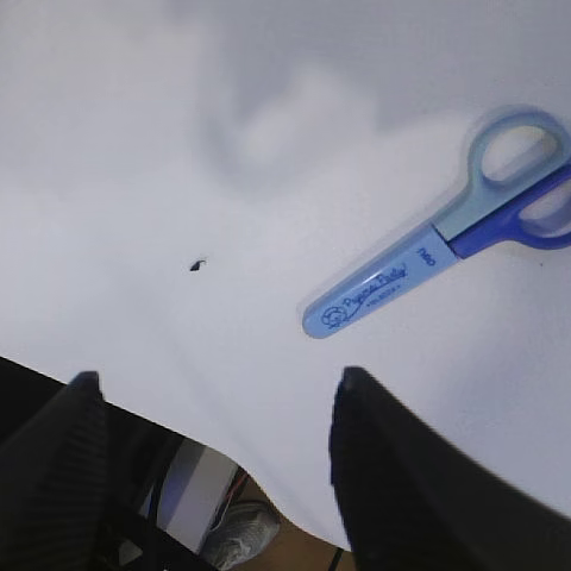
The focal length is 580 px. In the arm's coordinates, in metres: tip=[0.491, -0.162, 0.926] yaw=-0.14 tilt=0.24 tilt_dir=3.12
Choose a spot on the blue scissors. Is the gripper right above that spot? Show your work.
Blue scissors: pixel (457, 245)
Spot straight below the gripper: (284, 187)
Error right in the picture ≈ 0.068 m
Error up in the picture ≈ -0.015 m
Picture right, in the arm's axes = (cos(yaw), sin(yaw)) = (cos(-0.14), sin(-0.14)) = (0.990, -0.140)
Picture up, in the arm's axes = (-sin(yaw), cos(yaw)) = (0.140, 0.990)
Move = error right × picture right + error up × picture up = 0.068 × (0.990, -0.140) + (-0.015) × (0.140, 0.990) = (0.065, -0.024) m
Target = tip + move = (0.491, -0.162) + (0.065, -0.024) = (0.556, -0.186) m
Length of the move = √(0.065² + (-0.024)²) = 0.069 m
Lined up (within 0.02 m)? 0.069 ≥ 0.02, so no
